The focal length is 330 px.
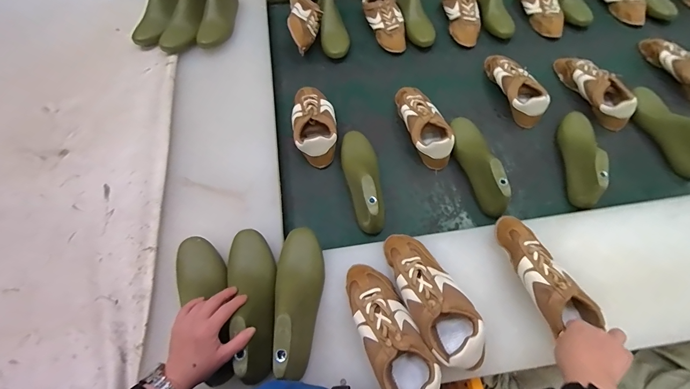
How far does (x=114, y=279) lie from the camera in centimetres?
59.5

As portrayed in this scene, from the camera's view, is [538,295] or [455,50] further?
[455,50]

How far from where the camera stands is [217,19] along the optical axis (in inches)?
35.50

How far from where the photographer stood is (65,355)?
546 mm

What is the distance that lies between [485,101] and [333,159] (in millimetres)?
421

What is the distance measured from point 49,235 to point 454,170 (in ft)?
2.751

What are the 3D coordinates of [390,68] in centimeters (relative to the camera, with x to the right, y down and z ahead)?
(12.5, -34.8, 91.2)

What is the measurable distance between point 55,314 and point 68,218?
180mm

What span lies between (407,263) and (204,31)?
796mm

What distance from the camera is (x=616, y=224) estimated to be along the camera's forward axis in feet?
1.989

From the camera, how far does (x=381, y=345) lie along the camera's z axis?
488 millimetres

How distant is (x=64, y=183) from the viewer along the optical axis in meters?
0.682

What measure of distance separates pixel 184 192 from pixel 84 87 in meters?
0.428

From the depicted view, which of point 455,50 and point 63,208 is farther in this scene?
point 455,50

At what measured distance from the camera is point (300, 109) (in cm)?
78.8

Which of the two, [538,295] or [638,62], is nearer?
[538,295]

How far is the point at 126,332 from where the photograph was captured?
550mm

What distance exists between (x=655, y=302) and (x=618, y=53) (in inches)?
28.89

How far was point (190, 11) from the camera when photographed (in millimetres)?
863

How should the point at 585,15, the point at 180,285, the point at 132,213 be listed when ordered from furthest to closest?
the point at 585,15 → the point at 132,213 → the point at 180,285

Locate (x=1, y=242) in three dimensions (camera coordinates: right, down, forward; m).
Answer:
(-0.674, 0.094, 0.648)

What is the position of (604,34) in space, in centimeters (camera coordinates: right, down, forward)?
(76.2, -46.9, 96.7)

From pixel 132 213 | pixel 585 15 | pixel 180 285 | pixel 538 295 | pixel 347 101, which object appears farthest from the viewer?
pixel 585 15
